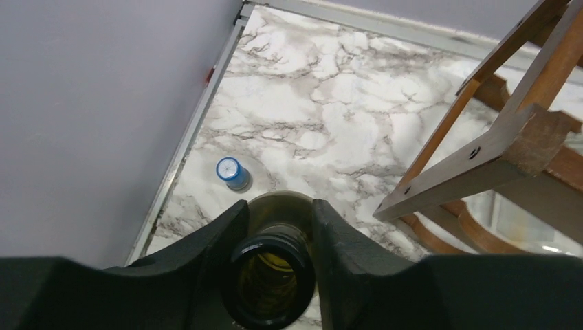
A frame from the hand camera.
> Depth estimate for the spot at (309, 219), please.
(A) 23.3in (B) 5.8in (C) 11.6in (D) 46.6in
(B) 5.8in
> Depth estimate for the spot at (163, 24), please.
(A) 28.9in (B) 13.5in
(B) 13.5in
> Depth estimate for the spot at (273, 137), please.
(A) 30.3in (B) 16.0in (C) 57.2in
(B) 16.0in
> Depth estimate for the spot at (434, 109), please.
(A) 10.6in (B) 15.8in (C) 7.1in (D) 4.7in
(B) 15.8in
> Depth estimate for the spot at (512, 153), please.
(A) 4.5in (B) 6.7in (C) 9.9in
(A) 4.5in
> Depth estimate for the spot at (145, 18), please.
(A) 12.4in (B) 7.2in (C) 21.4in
(A) 12.4in
